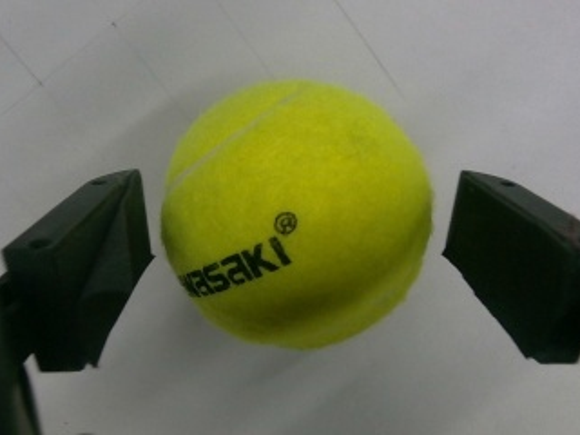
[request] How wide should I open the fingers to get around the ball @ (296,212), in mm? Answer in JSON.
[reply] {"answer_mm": 59}
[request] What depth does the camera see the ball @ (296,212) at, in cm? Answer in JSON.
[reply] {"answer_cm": 8.4}
